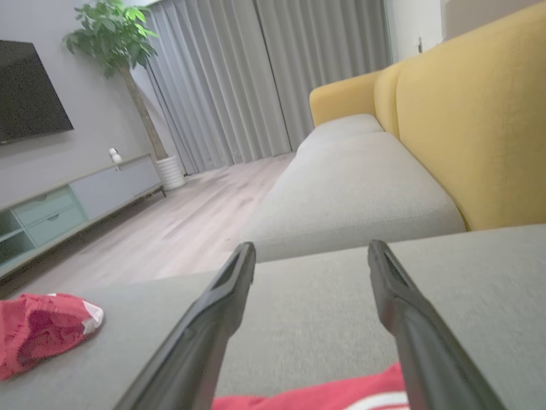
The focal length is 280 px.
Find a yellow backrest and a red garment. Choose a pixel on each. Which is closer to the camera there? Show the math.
Yellow backrest: at (533, 100), depth ≈ 43.4 cm
Red garment: at (36, 325), depth ≈ 37.7 cm
Comparison: 37.7 < 43.4
Closer: red garment
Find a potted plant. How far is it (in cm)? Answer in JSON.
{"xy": [111, 37], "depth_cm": 269.0}
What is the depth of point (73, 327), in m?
0.405
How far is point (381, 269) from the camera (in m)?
0.095
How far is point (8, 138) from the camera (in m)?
1.910
